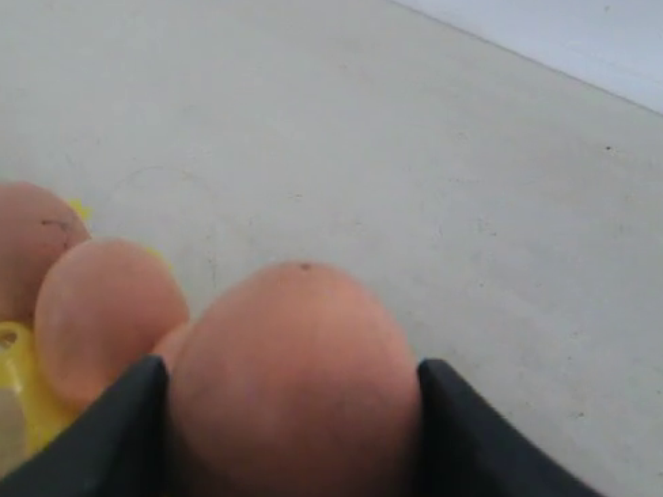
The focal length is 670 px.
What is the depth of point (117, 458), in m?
0.087
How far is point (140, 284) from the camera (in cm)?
18.6
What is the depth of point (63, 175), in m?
0.330
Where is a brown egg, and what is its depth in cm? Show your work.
Pixel: (294, 391)
Edges: (167, 422), (420, 422)
Span in the image = 420 - 167 = 253 px
Physical span: about 3.8 cm
Depth = focal length * physical span / span in the image = 670 * 3.8 / 253 = 10.1 cm
